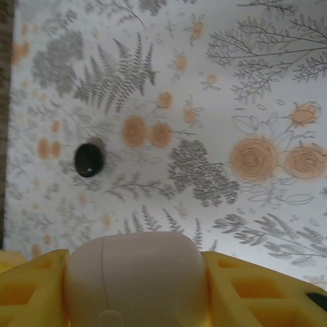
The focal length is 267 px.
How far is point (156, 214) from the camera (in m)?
0.32
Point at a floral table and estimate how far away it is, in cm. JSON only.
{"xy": [239, 102], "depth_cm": 24.7}
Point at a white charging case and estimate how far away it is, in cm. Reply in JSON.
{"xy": [131, 261], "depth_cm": 7.2}
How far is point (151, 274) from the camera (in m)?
0.07
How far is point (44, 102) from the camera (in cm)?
47.2
